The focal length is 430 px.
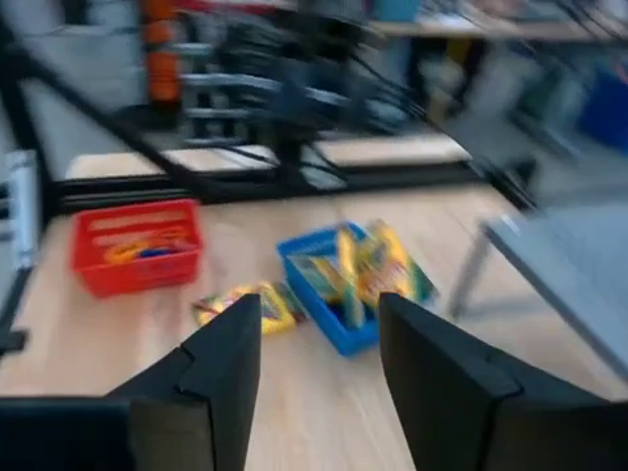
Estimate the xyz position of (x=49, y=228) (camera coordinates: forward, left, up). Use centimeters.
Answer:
(56.6, 37.6, 1.0)

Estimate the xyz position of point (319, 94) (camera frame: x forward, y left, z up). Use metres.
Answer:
(0.446, -0.005, 0.147)

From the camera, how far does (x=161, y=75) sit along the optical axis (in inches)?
95.37

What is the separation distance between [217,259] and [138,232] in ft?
0.374

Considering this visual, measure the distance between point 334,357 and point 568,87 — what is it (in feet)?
10.481

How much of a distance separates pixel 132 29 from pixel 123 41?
0.144 m

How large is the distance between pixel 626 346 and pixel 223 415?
0.366 meters

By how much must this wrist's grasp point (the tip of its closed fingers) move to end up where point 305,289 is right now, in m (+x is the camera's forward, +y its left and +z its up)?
(0.363, 0.012, -0.042)

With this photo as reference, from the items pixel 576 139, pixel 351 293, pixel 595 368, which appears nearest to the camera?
pixel 351 293

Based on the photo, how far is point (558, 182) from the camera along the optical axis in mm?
2659

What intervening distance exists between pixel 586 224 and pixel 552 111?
306.5 centimetres

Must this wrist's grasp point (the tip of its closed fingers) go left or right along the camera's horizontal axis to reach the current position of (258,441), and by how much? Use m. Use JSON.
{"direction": "left", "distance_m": 0.051}

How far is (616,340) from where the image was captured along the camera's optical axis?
33.4 cm

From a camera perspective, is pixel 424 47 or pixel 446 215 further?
pixel 424 47

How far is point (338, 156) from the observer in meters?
0.802

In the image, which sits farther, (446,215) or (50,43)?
(50,43)

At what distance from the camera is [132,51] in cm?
237.1

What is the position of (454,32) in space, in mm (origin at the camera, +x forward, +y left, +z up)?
(2130, -681, 995)

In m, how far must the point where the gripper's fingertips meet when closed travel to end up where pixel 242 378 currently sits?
0.036

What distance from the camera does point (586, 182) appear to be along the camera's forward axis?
8.829 feet

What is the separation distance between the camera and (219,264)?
0.549 m

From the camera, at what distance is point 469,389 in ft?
0.215

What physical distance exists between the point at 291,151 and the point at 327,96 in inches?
8.23

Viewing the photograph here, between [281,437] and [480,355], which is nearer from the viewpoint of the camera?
[480,355]

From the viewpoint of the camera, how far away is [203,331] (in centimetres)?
7.9

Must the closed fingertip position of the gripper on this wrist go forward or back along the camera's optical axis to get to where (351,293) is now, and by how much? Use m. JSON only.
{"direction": "forward", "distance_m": 0.320}

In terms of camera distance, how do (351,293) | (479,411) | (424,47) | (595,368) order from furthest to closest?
(424,47), (595,368), (351,293), (479,411)
